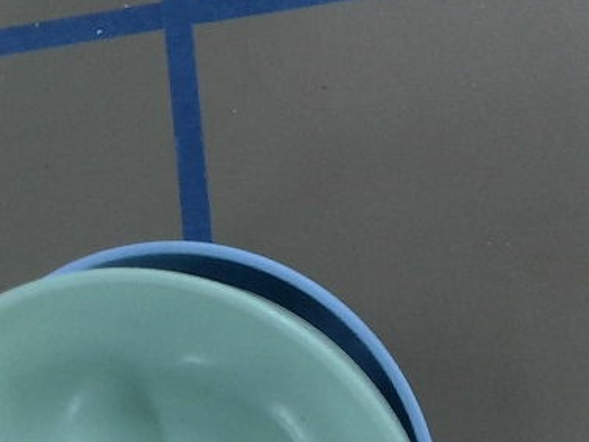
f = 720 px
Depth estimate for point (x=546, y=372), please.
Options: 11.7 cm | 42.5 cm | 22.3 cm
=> 22.3 cm
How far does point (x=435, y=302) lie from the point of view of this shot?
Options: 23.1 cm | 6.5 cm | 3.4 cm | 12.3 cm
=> 23.1 cm
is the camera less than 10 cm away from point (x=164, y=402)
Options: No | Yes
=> No
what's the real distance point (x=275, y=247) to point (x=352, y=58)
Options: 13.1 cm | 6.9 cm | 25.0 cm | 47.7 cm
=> 6.9 cm
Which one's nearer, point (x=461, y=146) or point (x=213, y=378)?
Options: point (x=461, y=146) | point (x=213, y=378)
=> point (x=213, y=378)
